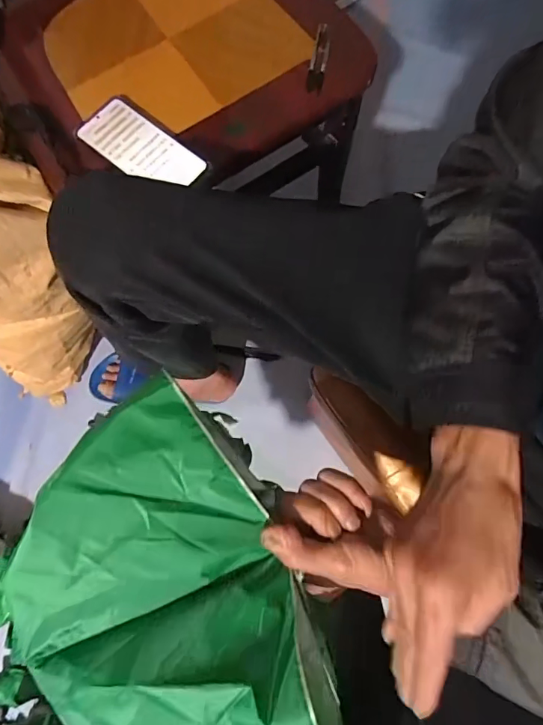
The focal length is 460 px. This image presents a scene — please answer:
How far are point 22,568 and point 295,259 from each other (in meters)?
0.322

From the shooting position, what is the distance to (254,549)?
35.7 centimetres

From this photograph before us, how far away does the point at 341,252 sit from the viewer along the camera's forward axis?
0.410 meters

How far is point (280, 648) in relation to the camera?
12.52 inches

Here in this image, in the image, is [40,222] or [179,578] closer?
[179,578]

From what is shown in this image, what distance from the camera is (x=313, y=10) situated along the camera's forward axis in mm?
589

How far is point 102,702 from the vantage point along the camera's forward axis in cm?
31.2

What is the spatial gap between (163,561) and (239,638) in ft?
0.248

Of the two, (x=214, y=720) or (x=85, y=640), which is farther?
(x=85, y=640)

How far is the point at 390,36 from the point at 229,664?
1303 mm

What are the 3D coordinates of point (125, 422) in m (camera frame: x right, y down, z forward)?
(-0.109, 0.045, 0.342)

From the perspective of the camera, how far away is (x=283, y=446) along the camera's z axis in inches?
34.40

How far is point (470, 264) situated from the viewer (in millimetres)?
343

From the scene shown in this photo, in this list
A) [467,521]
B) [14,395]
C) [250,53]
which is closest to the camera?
[467,521]

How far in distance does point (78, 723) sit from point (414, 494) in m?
0.384

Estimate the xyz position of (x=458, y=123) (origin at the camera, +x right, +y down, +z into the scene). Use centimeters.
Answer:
(43.6, -55.4, 106.7)

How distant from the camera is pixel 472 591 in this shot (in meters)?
0.272

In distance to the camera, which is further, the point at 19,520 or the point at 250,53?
the point at 19,520

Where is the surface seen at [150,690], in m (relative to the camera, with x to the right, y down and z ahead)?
(-0.080, 0.217, 0.304)

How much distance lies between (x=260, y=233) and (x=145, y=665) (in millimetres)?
340

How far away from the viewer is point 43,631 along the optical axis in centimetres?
32.7

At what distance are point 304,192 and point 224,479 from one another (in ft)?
1.774

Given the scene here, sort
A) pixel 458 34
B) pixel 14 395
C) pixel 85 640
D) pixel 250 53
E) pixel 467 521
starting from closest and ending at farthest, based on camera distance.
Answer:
pixel 467 521 → pixel 85 640 → pixel 250 53 → pixel 14 395 → pixel 458 34
